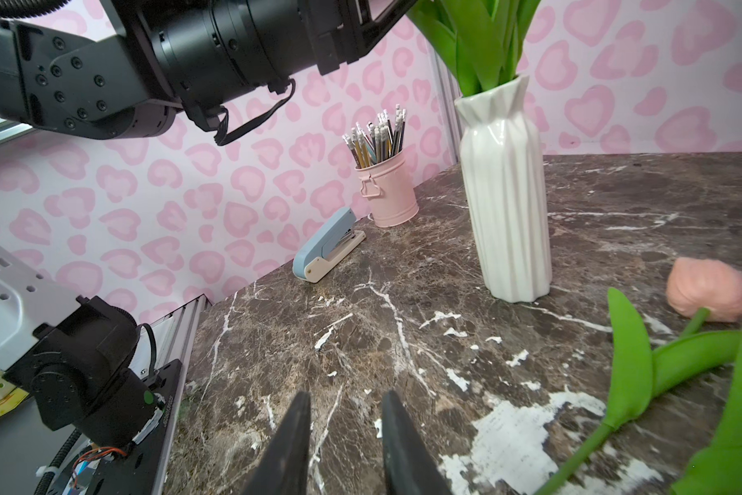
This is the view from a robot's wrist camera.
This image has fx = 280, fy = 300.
Prompt: Measured horizontally, which is nearer the left border of the photo: the white ribbed vase or the blue stapler? Format: JSON
Response: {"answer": "the blue stapler"}

Prompt: In a horizontally flipped print of this photo, which half, right or left, should you tell a friend to check for the white ribbed vase? Format: JSON
Response: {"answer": "left"}

Prompt: Advising a photographer using on-camera flash on two matching objects: which risks being overexposed, the blue stapler or the white ribbed vase? Format: JSON
Response: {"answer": "the white ribbed vase"}

Prompt: If a depth image from this camera shows near things brighter, would the blue stapler appear darker than the white ribbed vase? Format: JSON
Response: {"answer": "yes"}

